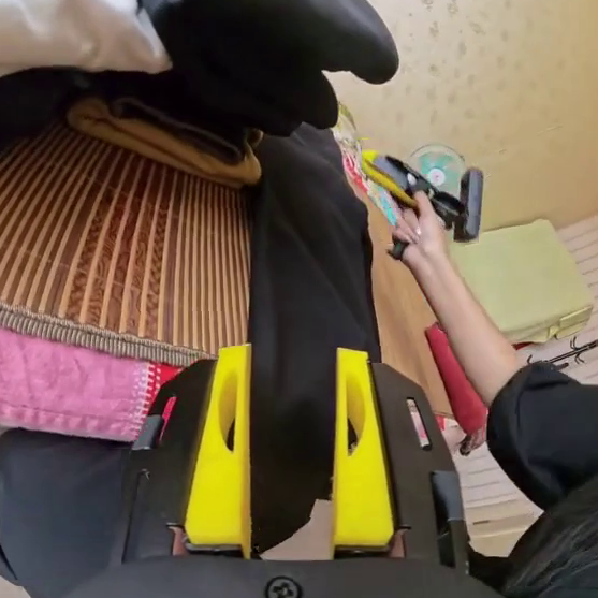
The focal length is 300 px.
Query: Is distance camera to the spot at pixel 439,368 smaller than 55 inches? Yes or no?
Result: Yes.
Query: Looking at this photo, is the spot @ 308,293 or the woven mat @ 46,237 farther from where the picture was taken?
Result: The spot @ 308,293.
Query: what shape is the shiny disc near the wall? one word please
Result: round
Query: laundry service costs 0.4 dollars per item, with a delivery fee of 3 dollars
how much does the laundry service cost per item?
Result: it costs 0.4 dollars per item.
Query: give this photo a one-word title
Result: fabrics
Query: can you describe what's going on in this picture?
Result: a gripper with yellow pads is positioned over a long piece of black fabric, next to a slatted mat with folded cloth on it. on the right, someone's arm in a black sleeve reaches out, and their hand is holding another black and yellow device. there's also a pale green boxy item and a patterned beige wall in the background.
Query: Give the depth of the spot at pixel 402,311 relative to the camera. Give it in inches. No need to be exact. Write numbers in words.
Result: Thirty-one inches.
